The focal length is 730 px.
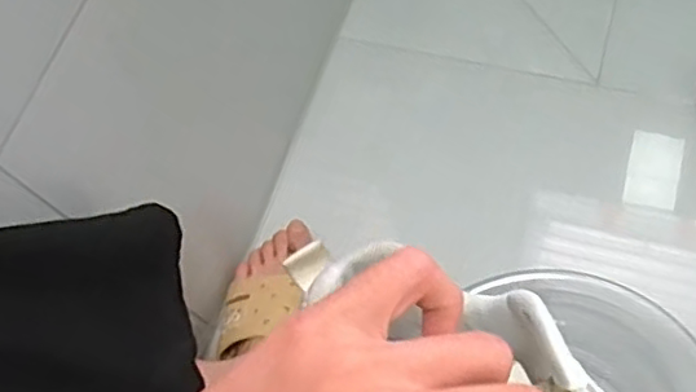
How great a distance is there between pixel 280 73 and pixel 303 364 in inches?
28.83

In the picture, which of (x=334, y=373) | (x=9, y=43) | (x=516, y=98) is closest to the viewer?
(x=334, y=373)

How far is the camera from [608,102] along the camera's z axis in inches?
35.74

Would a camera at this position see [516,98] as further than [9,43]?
Yes

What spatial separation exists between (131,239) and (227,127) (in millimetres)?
340

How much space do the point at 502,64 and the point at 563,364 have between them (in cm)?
70.6

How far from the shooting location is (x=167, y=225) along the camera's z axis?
23.08 inches

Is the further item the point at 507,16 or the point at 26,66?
the point at 507,16

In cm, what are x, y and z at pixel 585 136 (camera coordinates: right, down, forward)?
(30.7, -7.7, 92.3)

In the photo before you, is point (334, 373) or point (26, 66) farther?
point (26, 66)

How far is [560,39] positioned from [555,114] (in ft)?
0.331

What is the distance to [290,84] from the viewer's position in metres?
0.925

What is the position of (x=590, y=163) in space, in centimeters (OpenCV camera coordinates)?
(31.8, -4.3, 93.3)

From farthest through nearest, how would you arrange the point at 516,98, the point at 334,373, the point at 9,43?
the point at 516,98
the point at 9,43
the point at 334,373

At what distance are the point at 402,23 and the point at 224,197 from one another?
12.79 inches

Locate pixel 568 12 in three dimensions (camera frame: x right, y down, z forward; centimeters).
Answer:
(29.3, -24.4, 95.5)

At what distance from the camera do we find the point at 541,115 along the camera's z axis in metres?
0.915

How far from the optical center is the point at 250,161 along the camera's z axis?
0.896m

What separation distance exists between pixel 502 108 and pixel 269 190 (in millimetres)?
309

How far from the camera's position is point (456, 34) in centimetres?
95.1

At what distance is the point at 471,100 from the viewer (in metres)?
0.925

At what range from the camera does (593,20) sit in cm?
94.3

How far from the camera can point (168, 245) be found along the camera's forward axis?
58.1 centimetres
